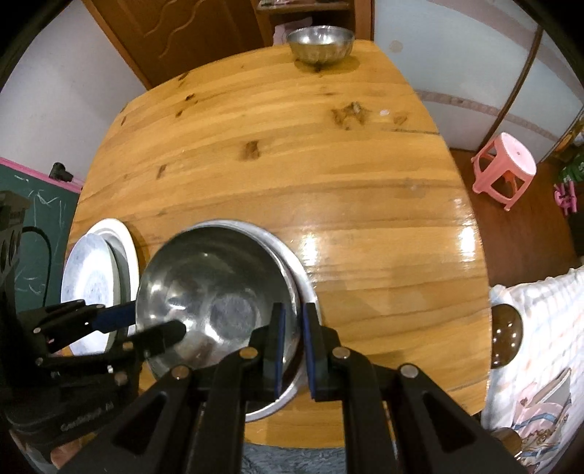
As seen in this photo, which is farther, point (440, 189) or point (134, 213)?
point (134, 213)

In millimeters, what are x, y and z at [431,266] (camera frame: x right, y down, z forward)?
(126, 14, 174)

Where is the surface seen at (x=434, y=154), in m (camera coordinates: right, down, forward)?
(0.165, -0.113, 0.202)

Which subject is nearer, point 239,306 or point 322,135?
point 239,306

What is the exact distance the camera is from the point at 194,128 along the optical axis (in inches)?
10.81

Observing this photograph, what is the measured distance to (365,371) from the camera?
0.219 ft

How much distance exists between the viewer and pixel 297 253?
0.198 meters

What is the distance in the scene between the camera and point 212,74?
0.327m

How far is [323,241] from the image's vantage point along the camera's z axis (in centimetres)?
19.6

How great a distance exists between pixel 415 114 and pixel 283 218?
22.9 cm

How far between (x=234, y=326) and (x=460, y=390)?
217 mm

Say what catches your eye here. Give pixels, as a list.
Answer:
- green chalkboard [60, 216]
- wooden door [175, 32]
- pink stool [507, 168]
- small steel bowl [320, 43]
- patterned blanket [536, 328]

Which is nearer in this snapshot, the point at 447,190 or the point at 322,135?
the point at 447,190

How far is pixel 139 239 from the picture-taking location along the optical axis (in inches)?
9.29

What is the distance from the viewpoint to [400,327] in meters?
0.166

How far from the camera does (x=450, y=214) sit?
18.2cm

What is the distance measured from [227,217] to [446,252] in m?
0.218

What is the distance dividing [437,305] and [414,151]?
0.545 feet
